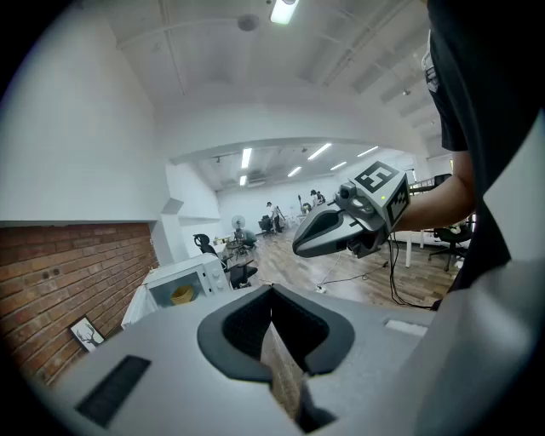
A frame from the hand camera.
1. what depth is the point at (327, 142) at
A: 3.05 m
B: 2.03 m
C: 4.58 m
B: 2.03 m
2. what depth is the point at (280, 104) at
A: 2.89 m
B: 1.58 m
B: 1.58 m
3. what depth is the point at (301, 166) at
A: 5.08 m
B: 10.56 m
A: 5.08 m
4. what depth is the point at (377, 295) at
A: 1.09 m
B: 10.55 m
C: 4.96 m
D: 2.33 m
A: 1.09 m
